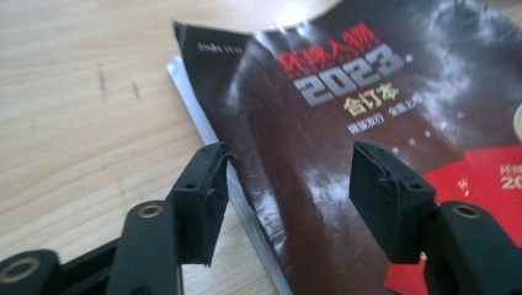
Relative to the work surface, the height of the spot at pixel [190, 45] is 2.5 cm.
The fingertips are 3.9 cm off the work surface.
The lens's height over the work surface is 13.9 cm.
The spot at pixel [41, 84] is 0.0 cm above the work surface.
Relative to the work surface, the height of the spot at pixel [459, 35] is 1.6 cm.
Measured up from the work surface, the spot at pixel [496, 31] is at 2.3 cm.
